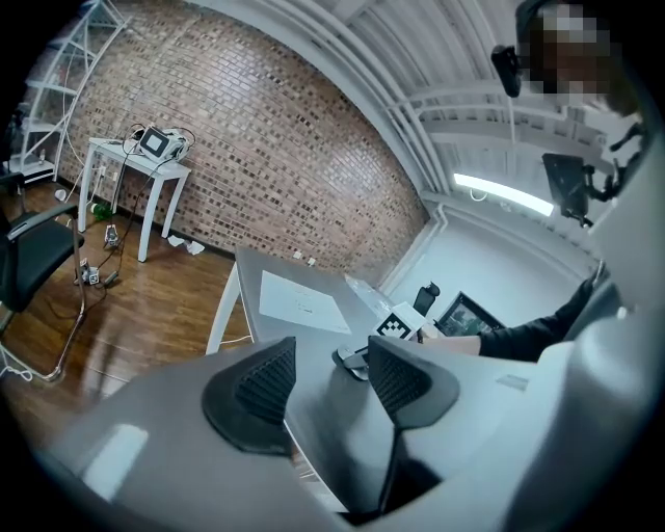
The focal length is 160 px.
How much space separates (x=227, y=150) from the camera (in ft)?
3.744

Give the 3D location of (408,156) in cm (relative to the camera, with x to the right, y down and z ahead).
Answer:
(119.4, -171.3, 204.8)

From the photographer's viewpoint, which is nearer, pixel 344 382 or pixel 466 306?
pixel 344 382

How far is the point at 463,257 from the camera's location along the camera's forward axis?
2.399 m

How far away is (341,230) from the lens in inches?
88.53

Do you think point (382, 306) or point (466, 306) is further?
point (466, 306)

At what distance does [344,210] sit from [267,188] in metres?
1.041

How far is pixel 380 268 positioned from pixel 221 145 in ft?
10.384

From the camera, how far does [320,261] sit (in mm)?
2365

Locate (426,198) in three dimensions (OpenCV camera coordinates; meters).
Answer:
(1.734, -1.222, 2.542)

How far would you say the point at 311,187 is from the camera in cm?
173.4

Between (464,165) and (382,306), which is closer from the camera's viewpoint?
(382,306)

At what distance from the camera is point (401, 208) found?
2.592m

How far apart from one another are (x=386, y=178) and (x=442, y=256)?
1.804 metres

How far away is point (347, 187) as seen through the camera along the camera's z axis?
194.0 centimetres

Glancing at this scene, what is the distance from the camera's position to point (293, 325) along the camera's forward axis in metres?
0.377

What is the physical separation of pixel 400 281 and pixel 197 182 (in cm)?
346.9

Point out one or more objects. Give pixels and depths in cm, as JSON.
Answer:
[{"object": "mouse", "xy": [353, 360], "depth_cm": 31.9}]
